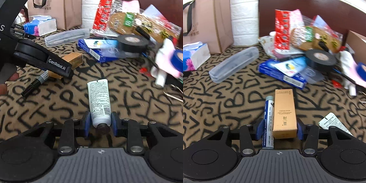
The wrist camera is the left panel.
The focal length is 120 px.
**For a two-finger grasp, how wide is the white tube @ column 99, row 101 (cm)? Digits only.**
2.4

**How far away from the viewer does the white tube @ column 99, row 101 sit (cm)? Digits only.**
13.9

